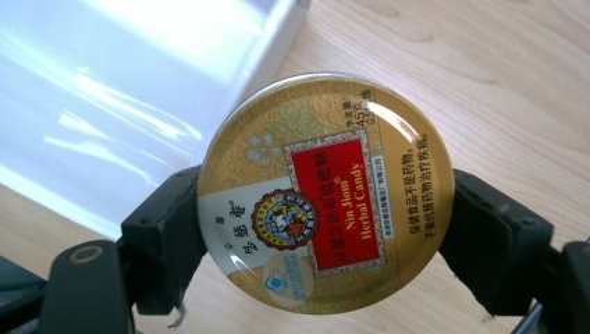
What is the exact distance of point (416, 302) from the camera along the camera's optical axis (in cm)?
27.4

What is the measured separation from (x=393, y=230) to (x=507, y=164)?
0.243m

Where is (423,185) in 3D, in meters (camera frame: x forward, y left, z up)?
(0.072, -0.031, -0.004)

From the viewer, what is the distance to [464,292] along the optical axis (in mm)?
274

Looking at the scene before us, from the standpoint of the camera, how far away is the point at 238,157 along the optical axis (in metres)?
0.068

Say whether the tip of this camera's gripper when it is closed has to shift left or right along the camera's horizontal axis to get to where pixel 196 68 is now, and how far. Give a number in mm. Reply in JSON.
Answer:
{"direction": "left", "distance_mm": 86}

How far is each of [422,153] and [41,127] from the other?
0.965ft

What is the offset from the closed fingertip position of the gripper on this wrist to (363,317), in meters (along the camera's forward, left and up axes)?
(0.163, -0.055, -0.129)

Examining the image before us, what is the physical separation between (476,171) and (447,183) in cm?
22.0

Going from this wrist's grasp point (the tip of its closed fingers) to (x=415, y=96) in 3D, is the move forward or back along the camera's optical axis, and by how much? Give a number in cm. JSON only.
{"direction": "forward", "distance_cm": 13.5}

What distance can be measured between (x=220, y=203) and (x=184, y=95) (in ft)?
0.648

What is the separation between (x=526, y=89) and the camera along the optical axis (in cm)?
24.8

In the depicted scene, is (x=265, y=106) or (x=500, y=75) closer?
(x=265, y=106)

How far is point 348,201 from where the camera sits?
7.1cm

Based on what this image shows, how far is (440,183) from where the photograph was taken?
72 millimetres

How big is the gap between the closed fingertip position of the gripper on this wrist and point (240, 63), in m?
0.165

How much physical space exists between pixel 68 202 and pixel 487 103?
361mm

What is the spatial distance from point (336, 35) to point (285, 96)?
198 millimetres

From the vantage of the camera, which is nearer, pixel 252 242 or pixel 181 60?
pixel 252 242

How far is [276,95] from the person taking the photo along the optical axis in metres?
0.066

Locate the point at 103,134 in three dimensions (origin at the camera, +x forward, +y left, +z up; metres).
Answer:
(0.246, 0.156, 0.027)

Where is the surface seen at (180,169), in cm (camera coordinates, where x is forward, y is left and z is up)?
(25.1, 9.4, -0.1)

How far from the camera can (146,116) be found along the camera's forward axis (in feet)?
0.802

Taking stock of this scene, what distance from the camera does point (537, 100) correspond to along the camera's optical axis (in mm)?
250
